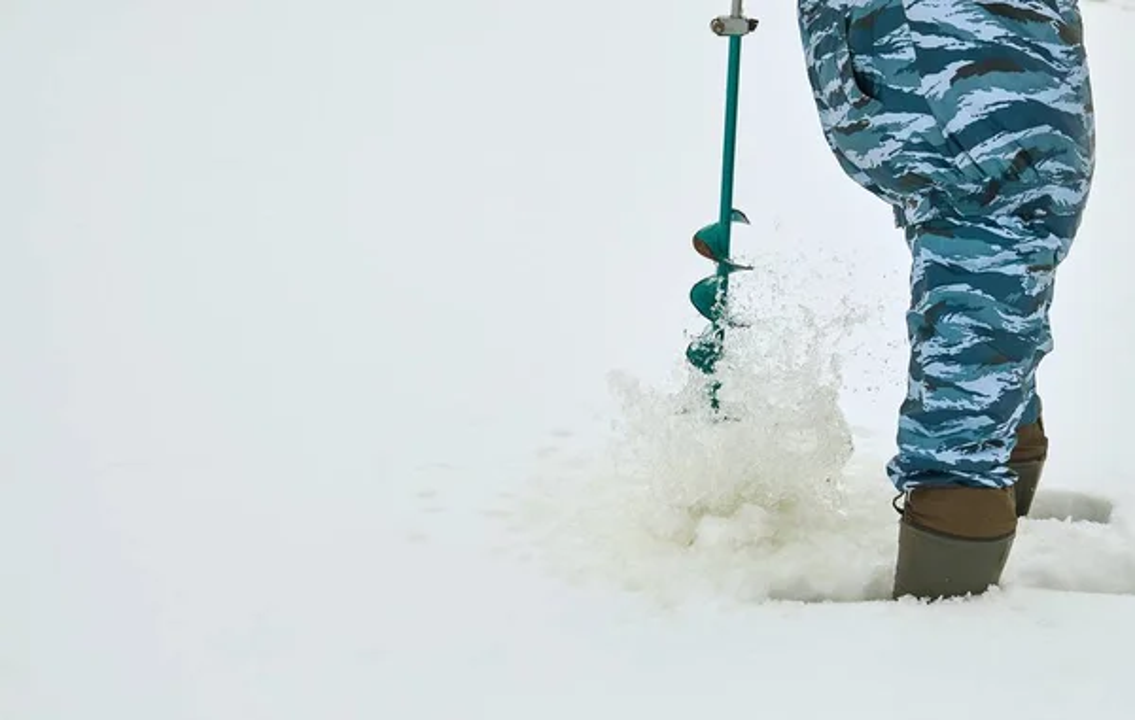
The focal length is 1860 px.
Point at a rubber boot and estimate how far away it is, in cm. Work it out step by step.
Location: (954, 541)
Edges: (893, 592), (1012, 492)
Size in pixels = sqrt((1012 - 893)^2 + (592 - 492)^2) = 155 px
Real size ≈ 17.9 cm
Depth = focal length * real size / size in pixels = 1860 * 17.9 / 155 = 214.8 cm
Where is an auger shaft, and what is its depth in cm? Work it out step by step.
Location: (729, 148)
Edges: (721, 299), (736, 4)
Size in pixels = sqrt((736 - 721)^2 + (299 - 4)^2) = 295 px
Real size ≈ 37.5 cm
Depth = focal length * real size / size in pixels = 1860 * 37.5 / 295 = 236.4 cm
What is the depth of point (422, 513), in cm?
245.7
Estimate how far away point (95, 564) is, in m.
2.290
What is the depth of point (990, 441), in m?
2.116
